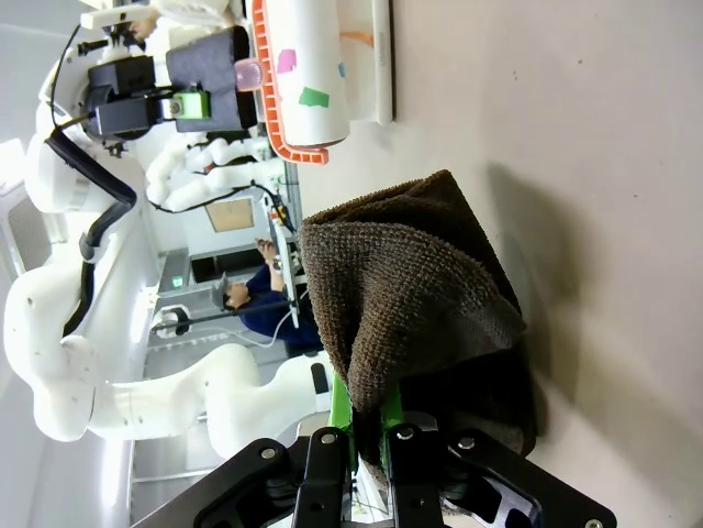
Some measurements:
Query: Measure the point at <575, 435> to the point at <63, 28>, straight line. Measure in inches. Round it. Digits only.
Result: 167
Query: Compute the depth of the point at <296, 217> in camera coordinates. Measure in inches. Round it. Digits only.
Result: 80
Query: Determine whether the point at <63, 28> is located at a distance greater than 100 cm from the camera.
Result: Yes
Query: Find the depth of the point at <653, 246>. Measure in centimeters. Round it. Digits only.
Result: 10
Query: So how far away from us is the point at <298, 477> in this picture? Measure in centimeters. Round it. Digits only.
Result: 9
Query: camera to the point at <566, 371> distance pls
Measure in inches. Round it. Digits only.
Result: 6
